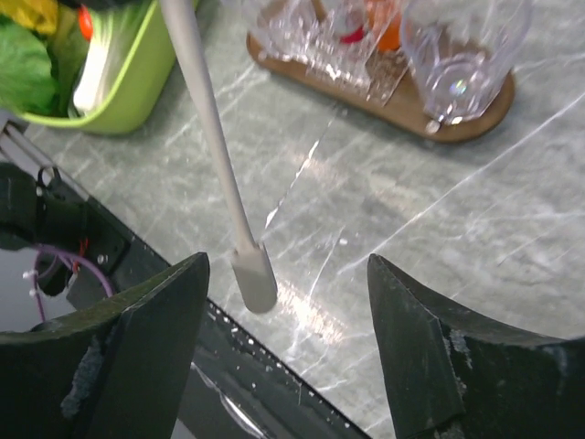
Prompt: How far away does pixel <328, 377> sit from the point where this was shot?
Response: 13.3 in

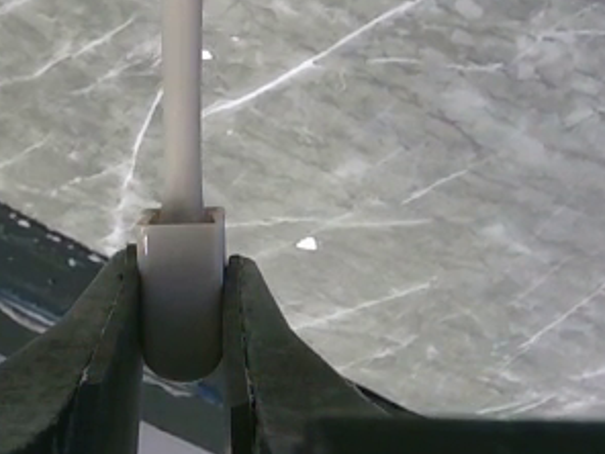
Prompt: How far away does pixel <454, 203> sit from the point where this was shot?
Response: 13.4 in

